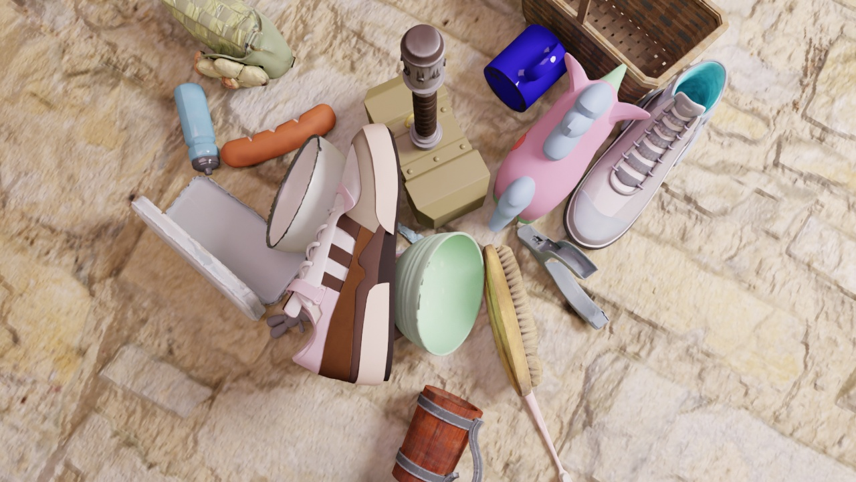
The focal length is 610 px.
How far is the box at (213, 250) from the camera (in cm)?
78.4
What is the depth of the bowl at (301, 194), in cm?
77.7
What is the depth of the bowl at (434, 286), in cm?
75.2
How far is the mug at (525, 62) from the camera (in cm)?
80.6
